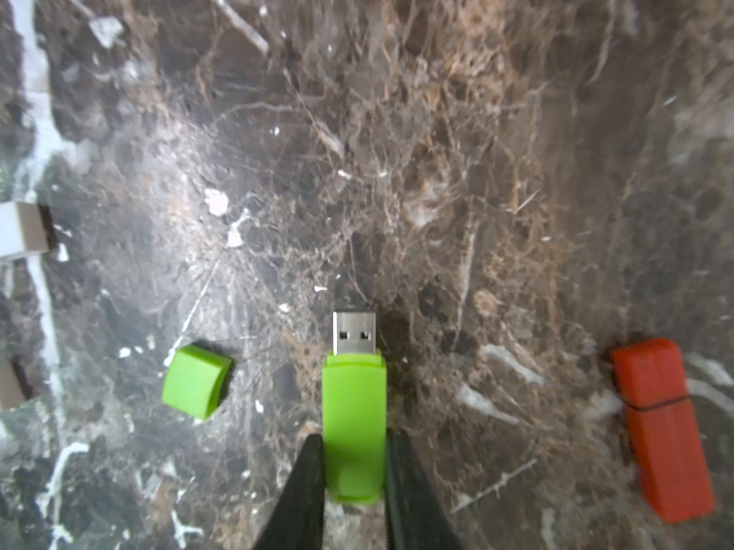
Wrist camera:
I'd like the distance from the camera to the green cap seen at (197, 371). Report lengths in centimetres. About 10.1 centimetres from the camera.
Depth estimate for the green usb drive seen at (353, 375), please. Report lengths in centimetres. Its depth is about 8.6 centimetres.
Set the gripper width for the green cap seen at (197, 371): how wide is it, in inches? I'd say 0.7 inches.
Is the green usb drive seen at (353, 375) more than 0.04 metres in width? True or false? false
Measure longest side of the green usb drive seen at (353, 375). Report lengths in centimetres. Estimated 5.4 centimetres.
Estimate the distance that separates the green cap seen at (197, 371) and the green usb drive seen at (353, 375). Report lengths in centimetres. Roughly 5.4 centimetres in a straight line.
